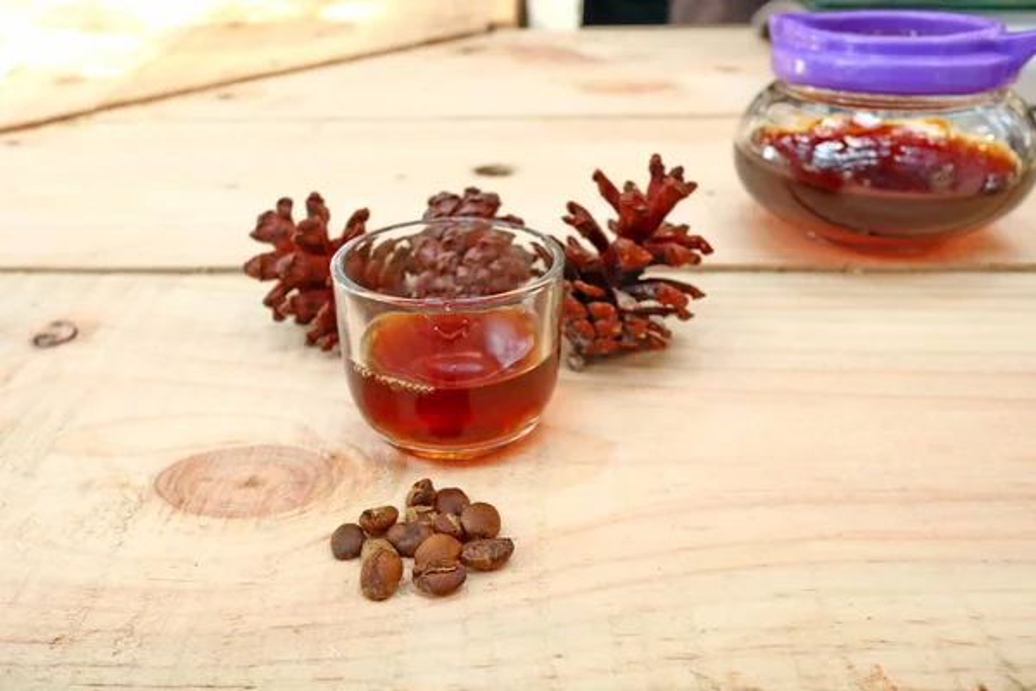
Compared to 13cm, is the small glass cup wider? Write 1 for yes and 0 for no.
0
Give me the longest visible dimension of the glass cup rim. Roughly is fine.
Approximately 6cm.
Distance between the glass cup rim at (454, 301) and the small glass cup at (451, 332) please
Roughly is fine.
Roughly 2cm in a straight line.
